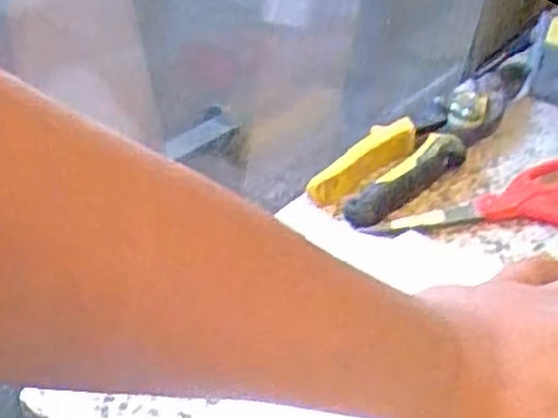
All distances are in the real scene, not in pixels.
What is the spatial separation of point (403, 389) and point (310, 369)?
0.036 metres

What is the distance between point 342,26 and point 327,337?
51.1 cm

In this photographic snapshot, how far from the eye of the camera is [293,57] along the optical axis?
0.790 metres

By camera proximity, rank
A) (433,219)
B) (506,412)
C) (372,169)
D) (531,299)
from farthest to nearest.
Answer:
(372,169) → (433,219) → (531,299) → (506,412)

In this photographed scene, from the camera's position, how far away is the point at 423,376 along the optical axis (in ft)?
0.955

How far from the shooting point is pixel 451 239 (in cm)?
49.5

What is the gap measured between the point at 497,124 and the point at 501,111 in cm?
1.2

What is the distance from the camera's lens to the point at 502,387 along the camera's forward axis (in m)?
0.299

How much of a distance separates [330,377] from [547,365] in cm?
8.9

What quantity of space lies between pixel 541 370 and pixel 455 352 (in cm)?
3.5

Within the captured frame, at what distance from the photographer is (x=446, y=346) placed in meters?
0.299

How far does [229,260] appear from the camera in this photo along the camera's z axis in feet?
0.851

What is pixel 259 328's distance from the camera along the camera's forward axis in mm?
271

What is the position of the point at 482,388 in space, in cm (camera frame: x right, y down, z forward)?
(7.5, 6.6, 29.6)

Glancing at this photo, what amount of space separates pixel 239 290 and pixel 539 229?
0.295 meters

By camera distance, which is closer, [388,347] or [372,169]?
[388,347]

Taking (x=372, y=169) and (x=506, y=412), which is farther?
(x=372, y=169)

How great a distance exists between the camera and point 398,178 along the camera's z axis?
0.515 metres

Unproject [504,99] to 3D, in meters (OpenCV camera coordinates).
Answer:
(0.173, -0.084, 0.614)

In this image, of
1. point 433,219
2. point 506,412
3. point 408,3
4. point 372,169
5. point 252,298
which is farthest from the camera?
point 408,3

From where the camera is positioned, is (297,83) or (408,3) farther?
(297,83)

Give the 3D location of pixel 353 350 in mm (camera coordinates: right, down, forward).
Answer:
(26, 50, 284)

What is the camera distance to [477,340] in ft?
1.003
